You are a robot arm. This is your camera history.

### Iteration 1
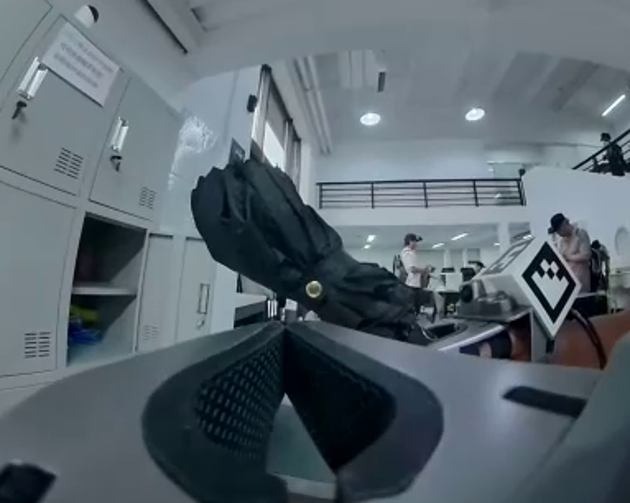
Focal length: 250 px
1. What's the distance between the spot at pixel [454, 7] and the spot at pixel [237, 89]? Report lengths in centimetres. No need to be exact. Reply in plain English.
203 centimeters
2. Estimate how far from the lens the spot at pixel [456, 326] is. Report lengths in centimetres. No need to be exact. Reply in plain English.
22 centimeters from the camera.
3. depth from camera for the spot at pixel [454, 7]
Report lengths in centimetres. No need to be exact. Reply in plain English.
Roughly 95 centimeters.

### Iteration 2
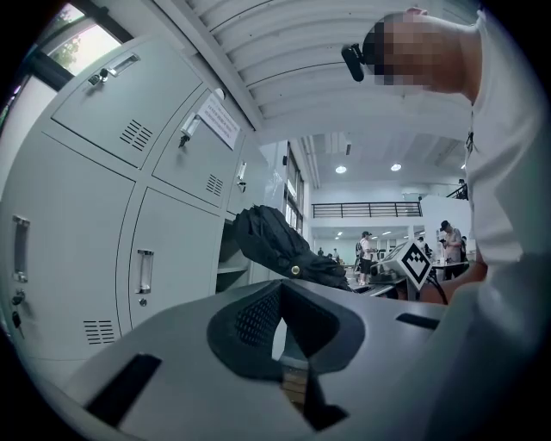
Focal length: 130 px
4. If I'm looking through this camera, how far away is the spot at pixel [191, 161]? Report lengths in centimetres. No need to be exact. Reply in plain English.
Depth: 35 centimeters.

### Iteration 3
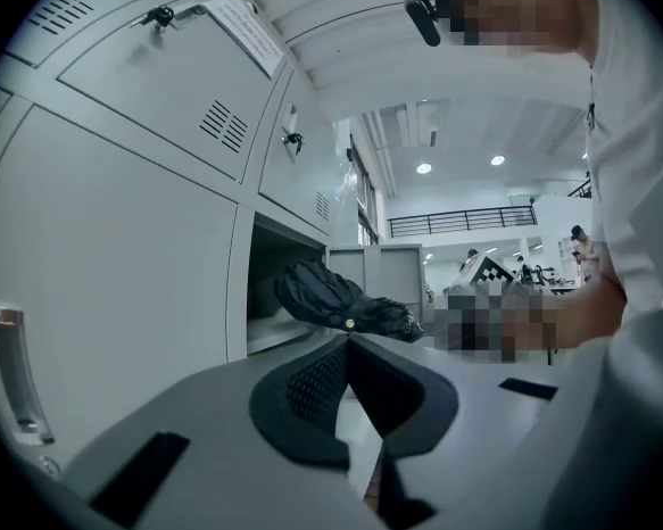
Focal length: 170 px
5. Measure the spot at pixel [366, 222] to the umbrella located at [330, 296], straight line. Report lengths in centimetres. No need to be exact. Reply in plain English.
~434 centimeters
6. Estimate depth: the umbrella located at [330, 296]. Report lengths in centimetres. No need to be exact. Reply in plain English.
The depth is 25 centimeters.
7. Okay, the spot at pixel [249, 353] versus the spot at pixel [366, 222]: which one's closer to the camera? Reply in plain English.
That would be the spot at pixel [249, 353].
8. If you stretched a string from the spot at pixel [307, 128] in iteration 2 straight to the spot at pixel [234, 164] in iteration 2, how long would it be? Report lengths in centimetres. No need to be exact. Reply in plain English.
They're about 126 centimeters apart.
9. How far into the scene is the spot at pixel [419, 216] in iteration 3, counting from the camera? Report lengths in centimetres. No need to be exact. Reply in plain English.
Around 564 centimeters.
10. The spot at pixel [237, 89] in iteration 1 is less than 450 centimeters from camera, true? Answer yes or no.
Yes
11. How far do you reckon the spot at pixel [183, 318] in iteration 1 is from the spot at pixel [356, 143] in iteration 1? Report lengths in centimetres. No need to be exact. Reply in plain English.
About 678 centimeters apart.
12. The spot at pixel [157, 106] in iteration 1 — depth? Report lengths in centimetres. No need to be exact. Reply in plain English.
It's 67 centimeters away.
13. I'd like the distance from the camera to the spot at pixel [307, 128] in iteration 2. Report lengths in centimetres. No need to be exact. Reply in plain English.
I'd estimate 133 centimeters.
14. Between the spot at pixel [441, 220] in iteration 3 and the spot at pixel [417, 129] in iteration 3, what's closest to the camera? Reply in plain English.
It's the spot at pixel [417, 129] in iteration 3.
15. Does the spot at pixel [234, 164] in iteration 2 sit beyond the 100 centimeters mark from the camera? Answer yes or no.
No
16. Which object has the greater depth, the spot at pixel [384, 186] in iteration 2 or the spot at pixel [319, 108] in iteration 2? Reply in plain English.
It's the spot at pixel [384, 186] in iteration 2.
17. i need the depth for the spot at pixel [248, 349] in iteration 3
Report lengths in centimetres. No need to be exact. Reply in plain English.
Estimated at 27 centimeters.
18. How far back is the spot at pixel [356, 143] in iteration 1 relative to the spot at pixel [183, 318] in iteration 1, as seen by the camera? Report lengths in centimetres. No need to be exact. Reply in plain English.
576 centimeters.
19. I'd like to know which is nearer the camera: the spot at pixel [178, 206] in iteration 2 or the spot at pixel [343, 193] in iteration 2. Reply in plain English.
The spot at pixel [178, 206] in iteration 2, I think.
